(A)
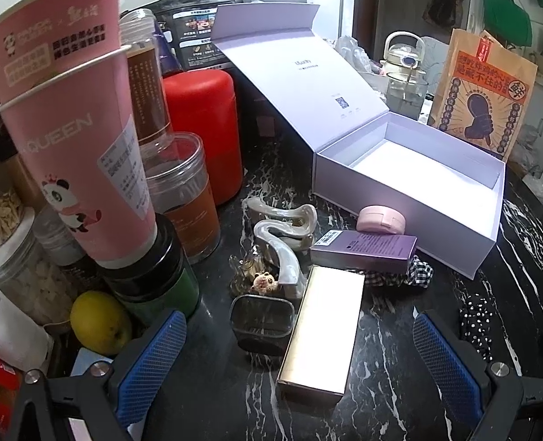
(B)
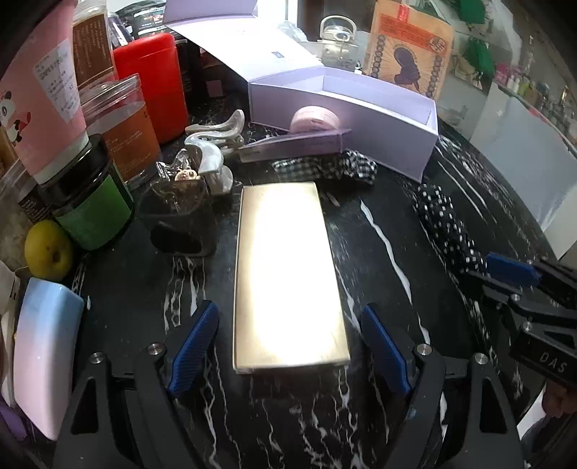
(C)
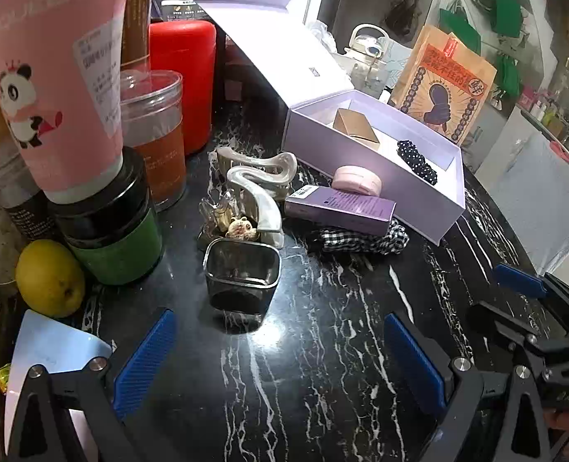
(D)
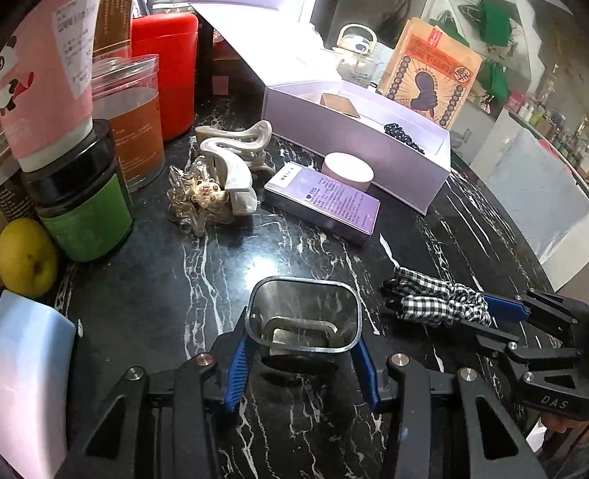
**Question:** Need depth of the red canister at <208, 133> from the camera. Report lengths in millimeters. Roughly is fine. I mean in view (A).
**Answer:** 270

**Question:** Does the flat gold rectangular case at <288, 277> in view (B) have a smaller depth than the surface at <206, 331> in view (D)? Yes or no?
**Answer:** Yes.

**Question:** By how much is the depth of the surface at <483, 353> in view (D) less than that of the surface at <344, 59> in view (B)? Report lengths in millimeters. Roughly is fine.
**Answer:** 268

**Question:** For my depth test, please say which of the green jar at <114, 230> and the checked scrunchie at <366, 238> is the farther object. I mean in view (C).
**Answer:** checked scrunchie

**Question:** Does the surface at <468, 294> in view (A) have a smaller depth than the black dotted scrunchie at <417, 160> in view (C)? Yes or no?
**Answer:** Yes.

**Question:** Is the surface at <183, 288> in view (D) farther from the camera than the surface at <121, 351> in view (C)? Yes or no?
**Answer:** Yes.

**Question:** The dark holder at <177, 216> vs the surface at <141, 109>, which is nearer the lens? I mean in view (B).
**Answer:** dark holder at <177, 216>

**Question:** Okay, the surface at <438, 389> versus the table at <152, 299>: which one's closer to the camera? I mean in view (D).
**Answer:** surface at <438, 389>

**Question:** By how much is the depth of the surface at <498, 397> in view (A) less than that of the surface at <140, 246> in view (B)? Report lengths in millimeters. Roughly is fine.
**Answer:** 103

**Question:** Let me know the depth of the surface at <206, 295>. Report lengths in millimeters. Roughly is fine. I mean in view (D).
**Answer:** 134

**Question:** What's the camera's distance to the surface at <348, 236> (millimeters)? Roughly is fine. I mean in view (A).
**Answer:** 259

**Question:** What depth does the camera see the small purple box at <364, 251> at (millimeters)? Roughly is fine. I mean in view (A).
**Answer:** 224

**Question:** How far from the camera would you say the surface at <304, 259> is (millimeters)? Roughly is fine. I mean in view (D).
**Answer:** 165

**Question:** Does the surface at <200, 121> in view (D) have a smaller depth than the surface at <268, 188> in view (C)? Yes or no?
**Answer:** No.

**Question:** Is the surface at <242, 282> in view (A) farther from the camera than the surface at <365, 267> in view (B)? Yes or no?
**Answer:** Yes.

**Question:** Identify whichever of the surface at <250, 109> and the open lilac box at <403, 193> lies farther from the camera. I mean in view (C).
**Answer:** surface at <250, 109>

